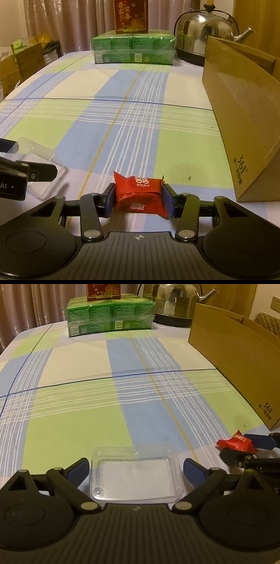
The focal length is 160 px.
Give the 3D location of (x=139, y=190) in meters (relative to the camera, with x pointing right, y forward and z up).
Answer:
(-0.001, 0.128, -0.041)

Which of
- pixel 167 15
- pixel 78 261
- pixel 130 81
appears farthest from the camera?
pixel 167 15

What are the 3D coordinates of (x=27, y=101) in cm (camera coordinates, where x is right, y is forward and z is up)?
(-29.7, 34.3, 10.8)

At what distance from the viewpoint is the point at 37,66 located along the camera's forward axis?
106.1 cm

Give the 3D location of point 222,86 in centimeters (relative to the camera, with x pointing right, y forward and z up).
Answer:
(13.6, 23.1, 9.0)

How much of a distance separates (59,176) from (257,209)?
0.814ft

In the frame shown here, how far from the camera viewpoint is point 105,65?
0.476 m

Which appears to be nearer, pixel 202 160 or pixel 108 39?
pixel 202 160

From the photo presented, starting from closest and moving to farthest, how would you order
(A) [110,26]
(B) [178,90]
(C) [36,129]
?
(C) [36,129]
(B) [178,90]
(A) [110,26]

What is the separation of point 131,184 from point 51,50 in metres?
1.613

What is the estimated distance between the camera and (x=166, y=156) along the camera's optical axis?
20.7cm

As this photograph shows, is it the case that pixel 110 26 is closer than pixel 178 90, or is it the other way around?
pixel 178 90

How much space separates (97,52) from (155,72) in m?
0.211

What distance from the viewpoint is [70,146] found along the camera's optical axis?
221 millimetres

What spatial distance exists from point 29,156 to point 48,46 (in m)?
1.523

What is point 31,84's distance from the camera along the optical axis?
1.394 feet

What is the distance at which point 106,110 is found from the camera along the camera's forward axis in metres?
0.288

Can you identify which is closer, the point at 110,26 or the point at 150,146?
the point at 150,146

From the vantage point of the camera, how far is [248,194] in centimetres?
13.8

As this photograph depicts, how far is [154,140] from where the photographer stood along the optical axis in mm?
230

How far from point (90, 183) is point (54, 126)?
14.5 cm

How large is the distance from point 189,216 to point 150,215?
0.084 m

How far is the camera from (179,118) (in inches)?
10.59
